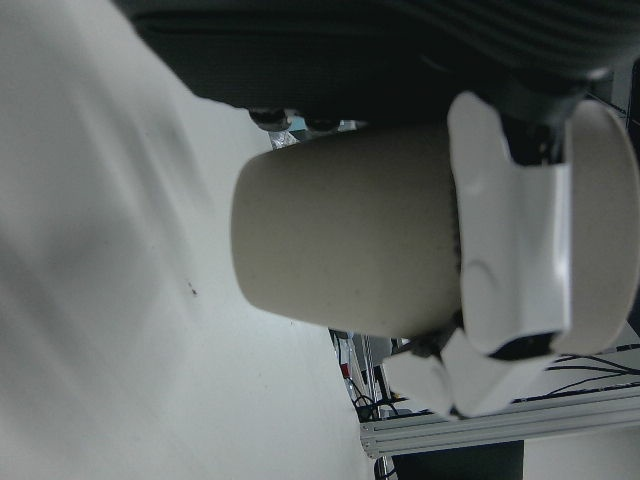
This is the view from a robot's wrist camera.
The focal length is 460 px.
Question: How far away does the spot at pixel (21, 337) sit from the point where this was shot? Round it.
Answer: About 0.14m

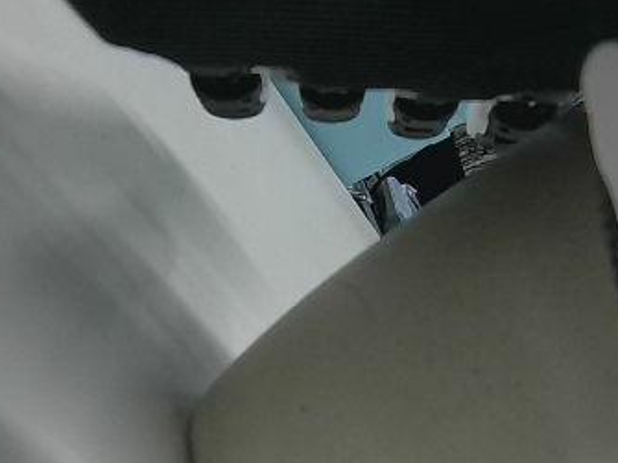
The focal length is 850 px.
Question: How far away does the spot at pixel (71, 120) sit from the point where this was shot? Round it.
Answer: About 0.23m

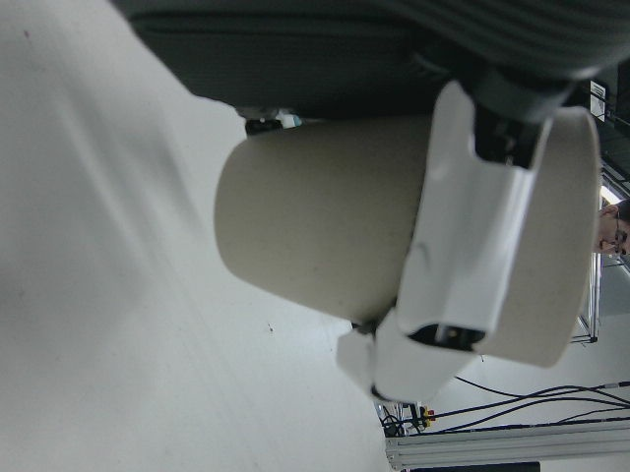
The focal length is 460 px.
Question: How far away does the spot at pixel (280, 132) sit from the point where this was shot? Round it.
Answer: About 0.13m

